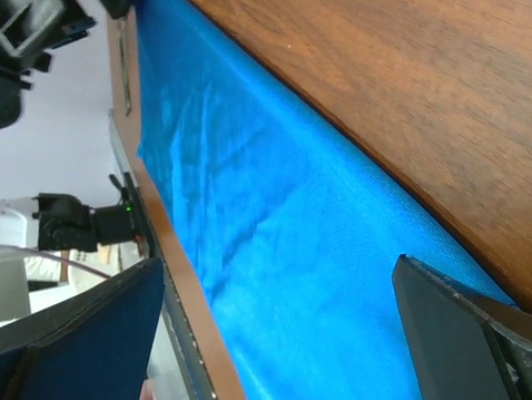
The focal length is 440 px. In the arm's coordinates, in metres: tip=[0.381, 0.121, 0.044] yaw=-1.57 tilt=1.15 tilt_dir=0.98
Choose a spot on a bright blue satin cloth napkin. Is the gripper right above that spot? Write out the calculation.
Bright blue satin cloth napkin: at (293, 226)
Going straight down, the gripper lands at: (369, 245)
Offset right in the picture: about -0.061 m
Offset up in the picture: about -0.014 m (measured in the arm's xy plane; from this camera angle, the point appears above the landing spot)
Picture right, in the arm's axes = (cos(yaw), sin(yaw)) = (cos(-1.57), sin(-1.57)) = (0.001, -1.000)
Picture up, in the arm's axes = (-sin(yaw), cos(yaw)) = (1.000, 0.001)
Move = offset right * picture right + offset up * picture up = -0.061 * (0.001, -1.000) + (-0.014) * (1.000, 0.001) = (-0.014, 0.061) m
New position = tip + move = (0.381, 0.121) + (-0.014, 0.061) = (0.367, 0.182) m
Length of the move = sqrt((-0.014)^2 + 0.061^2) = 0.063 m
Lined up (within 0.02 m)? 0.063 >= 0.02, so no
